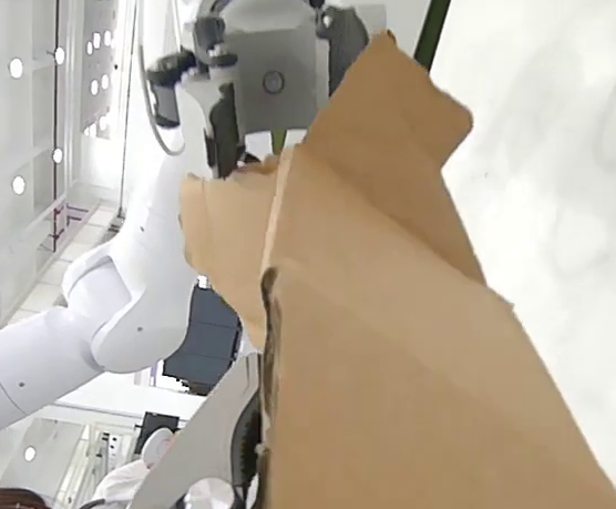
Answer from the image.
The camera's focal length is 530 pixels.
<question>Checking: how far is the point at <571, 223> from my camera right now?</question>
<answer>12.7 inches</answer>
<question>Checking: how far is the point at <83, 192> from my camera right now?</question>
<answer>270.4 inches</answer>
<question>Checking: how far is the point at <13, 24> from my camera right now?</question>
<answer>229.9 inches</answer>
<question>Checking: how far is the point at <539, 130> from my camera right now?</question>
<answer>14.9 inches</answer>
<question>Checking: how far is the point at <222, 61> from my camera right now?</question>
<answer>7.5 inches</answer>
